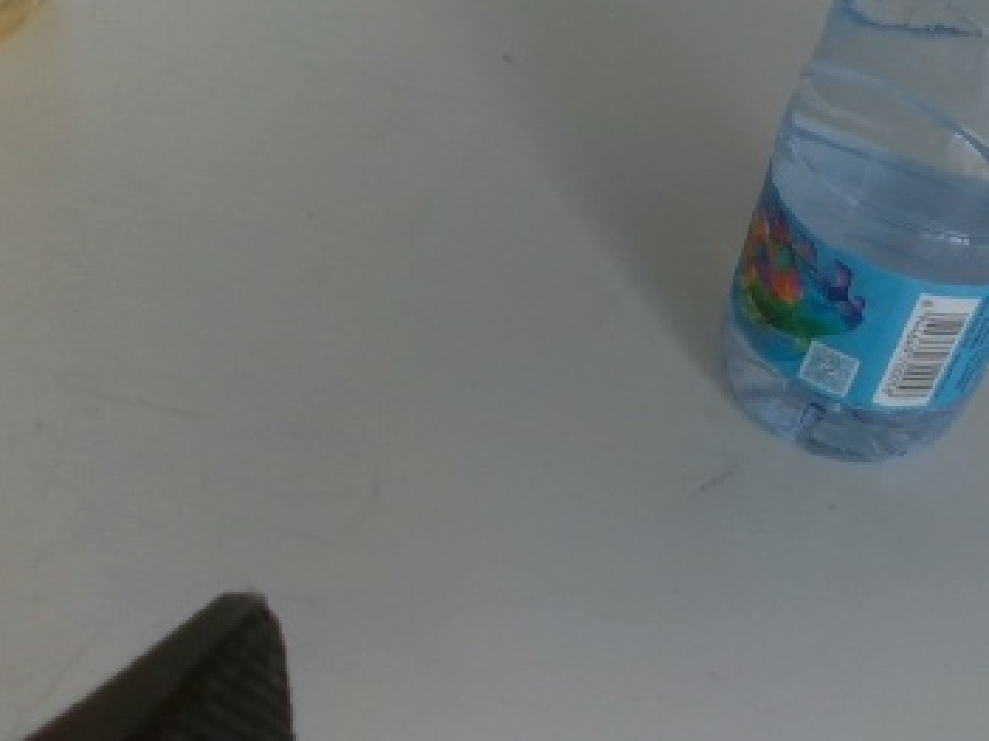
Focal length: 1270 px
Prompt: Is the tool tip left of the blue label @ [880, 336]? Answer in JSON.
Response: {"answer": true}

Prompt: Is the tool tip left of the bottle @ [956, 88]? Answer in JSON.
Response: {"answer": true}

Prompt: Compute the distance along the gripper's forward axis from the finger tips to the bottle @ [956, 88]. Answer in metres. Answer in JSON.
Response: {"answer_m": 0.150}

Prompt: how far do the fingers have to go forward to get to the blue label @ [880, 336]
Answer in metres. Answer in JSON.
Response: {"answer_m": 0.157}

